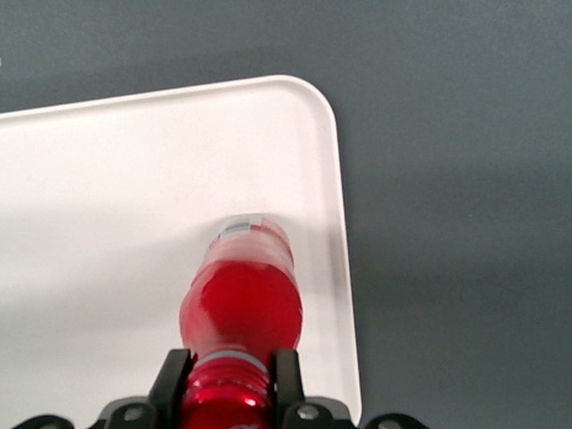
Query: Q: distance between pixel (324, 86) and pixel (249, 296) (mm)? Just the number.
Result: 170
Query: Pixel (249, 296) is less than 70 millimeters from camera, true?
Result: No
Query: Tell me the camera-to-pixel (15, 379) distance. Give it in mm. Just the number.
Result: 323
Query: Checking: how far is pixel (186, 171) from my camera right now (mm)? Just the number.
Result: 298
